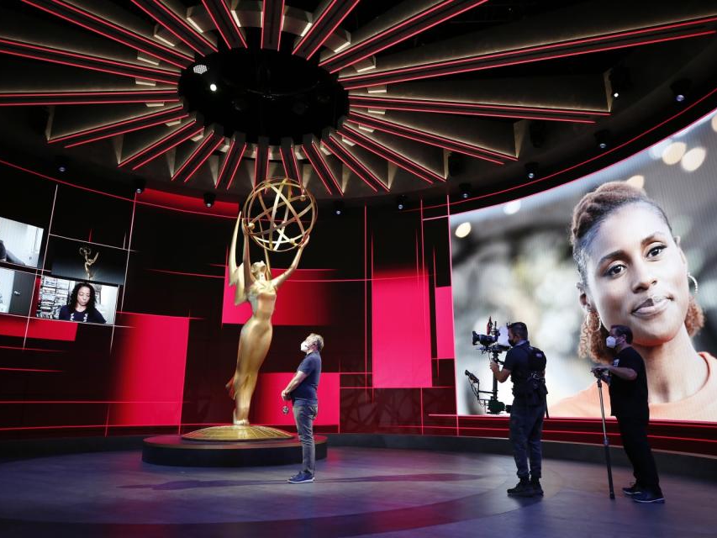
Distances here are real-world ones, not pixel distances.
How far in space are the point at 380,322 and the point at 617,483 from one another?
6022 mm

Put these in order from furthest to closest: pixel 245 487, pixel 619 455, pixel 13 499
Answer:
1. pixel 619 455
2. pixel 245 487
3. pixel 13 499

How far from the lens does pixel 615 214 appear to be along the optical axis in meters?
7.95

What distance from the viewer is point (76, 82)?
6911 mm

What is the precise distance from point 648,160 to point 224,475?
23.6 feet

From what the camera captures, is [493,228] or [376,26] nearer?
[376,26]

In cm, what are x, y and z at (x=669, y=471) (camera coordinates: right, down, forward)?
(383, 249, 651)

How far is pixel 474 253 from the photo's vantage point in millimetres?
10228

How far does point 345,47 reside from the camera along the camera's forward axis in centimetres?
621

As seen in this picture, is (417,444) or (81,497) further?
(417,444)

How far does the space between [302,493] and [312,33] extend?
4780mm

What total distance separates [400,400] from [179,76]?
279 inches

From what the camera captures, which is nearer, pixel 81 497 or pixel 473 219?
pixel 81 497

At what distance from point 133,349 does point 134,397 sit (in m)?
0.90

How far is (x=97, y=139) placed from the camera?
919 centimetres

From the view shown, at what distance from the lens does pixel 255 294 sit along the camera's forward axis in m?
7.88

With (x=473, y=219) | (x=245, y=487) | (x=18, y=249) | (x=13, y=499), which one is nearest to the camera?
(x=13, y=499)

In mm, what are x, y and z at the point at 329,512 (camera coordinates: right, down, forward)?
(-216, 1843, 4008)

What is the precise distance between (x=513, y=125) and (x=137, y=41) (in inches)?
245

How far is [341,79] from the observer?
22.1 ft

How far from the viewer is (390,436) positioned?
999 cm

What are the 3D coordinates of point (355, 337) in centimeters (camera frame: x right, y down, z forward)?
(-5, 144, 1110)

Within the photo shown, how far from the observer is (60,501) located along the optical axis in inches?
171
